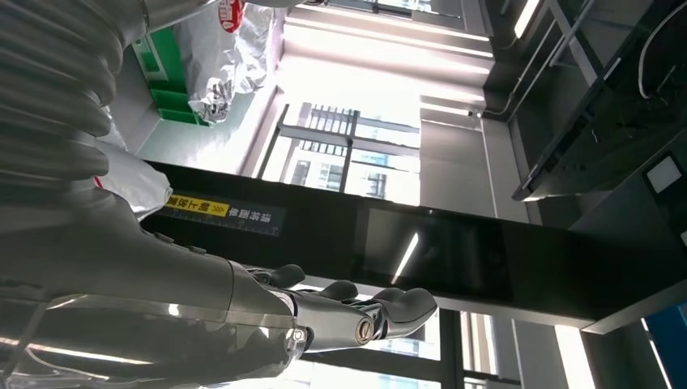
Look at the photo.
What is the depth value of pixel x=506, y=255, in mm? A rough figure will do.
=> Its depth is about 547 mm.
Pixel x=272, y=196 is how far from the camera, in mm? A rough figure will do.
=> It's 573 mm away.
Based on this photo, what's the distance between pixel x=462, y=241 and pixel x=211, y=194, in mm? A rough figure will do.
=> Close to 412 mm.
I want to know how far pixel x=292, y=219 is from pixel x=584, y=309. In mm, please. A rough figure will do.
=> Just about 457 mm.
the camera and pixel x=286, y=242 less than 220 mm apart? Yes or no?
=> No
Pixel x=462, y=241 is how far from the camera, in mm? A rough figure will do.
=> About 555 mm.
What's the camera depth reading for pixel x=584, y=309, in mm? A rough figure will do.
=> Roughly 510 mm.
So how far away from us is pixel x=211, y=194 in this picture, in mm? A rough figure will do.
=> 565 mm, roughly.
